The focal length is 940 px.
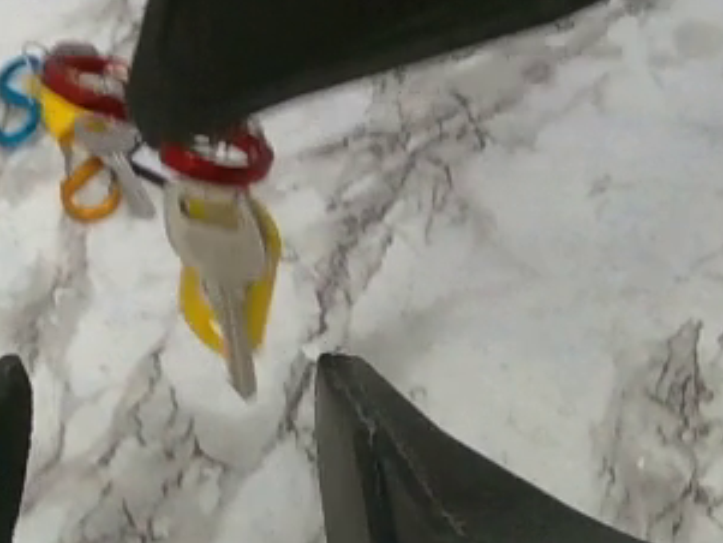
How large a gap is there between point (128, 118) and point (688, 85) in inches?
12.62

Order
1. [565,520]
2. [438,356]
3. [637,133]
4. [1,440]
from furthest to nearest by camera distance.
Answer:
[637,133]
[438,356]
[1,440]
[565,520]

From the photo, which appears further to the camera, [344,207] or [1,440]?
[344,207]

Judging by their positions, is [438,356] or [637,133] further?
[637,133]

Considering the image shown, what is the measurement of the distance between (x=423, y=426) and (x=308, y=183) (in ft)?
0.86

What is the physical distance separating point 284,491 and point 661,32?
0.938 ft

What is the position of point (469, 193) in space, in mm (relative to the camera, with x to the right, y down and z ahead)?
(40, -30, 370)

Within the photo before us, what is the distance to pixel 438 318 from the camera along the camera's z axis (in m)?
0.33

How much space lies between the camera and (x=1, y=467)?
116 mm

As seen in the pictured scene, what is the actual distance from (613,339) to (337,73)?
21.3 cm

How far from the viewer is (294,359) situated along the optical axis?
31.3cm

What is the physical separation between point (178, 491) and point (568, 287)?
15.4 centimetres

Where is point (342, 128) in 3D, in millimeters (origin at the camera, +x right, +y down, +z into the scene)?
(-9, -59, 389)

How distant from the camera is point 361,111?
0.40m

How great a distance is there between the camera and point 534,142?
392 millimetres

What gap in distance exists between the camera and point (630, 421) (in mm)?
311

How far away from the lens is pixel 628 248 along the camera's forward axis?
14.13 inches

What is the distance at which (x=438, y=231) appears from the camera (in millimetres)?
357

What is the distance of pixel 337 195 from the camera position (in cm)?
36.4

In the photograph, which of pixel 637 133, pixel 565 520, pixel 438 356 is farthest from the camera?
pixel 637 133

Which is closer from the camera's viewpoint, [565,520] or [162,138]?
[565,520]

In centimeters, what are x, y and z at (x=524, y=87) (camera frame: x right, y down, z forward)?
(6.8, -7.8, 41.5)
